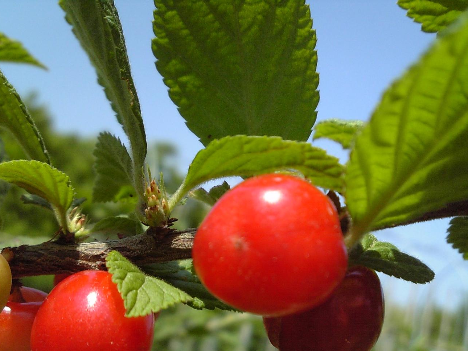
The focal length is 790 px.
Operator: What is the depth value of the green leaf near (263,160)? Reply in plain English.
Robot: The green leaf near (263,160) sits about 8.1 cm away.
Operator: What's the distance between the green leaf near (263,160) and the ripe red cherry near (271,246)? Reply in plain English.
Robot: Just about 1.2 cm.
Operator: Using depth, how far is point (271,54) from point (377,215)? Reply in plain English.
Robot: It comes to 2.5 cm.
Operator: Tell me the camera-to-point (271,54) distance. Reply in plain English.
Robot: Roughly 9.5 cm.
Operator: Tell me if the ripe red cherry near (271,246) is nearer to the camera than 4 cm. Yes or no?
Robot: No.
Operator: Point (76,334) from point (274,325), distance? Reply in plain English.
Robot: ~2.3 cm
